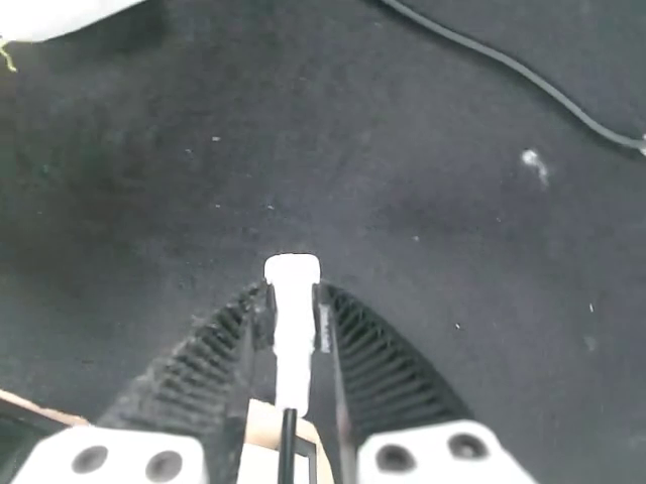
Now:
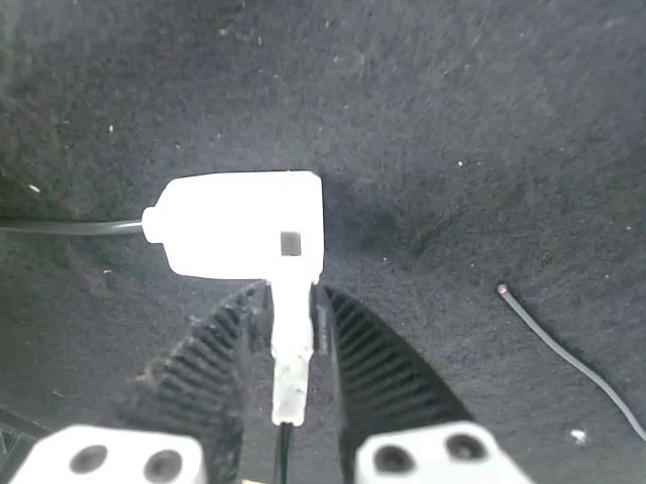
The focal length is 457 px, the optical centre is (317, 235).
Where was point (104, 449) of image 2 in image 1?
on the gripper
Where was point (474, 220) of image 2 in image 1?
out of view
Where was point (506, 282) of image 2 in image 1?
out of view
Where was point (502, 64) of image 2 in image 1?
out of view
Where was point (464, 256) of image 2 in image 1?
out of view
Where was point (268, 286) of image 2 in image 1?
moved
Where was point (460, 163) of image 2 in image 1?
out of view
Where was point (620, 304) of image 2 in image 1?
out of view
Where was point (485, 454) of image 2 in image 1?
on the gripper
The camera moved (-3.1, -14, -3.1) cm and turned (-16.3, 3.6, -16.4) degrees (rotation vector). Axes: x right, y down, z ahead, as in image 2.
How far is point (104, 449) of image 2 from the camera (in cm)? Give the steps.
Match in image 1: it moves with the camera, so can't triangulate
Depth ≈ 7.6 cm
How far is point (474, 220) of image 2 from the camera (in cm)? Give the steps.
Match in image 1: out of view, so can't triangulate
Depth ≈ 14.4 cm
